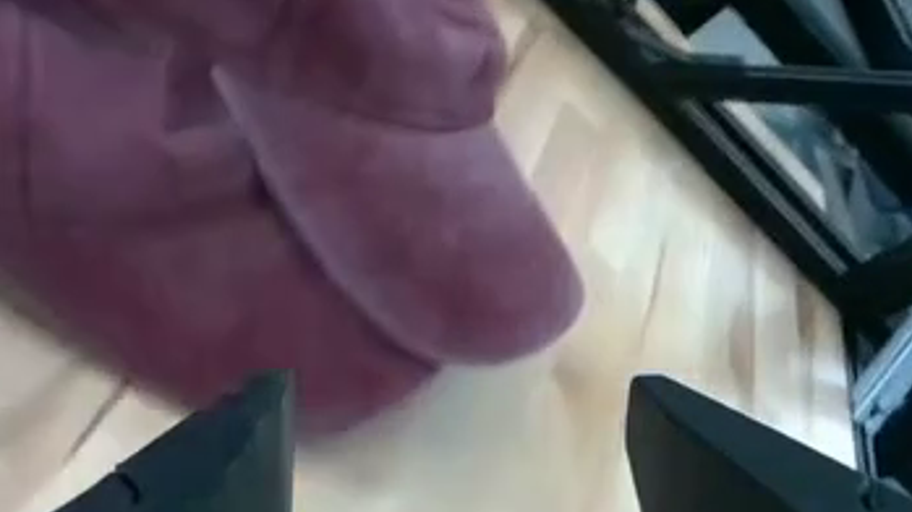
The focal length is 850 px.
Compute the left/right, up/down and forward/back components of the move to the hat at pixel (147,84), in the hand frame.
7.5 cm left, then 2.4 cm up, then 12.3 cm forward

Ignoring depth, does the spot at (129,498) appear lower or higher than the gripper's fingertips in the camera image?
lower

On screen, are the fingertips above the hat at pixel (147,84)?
no

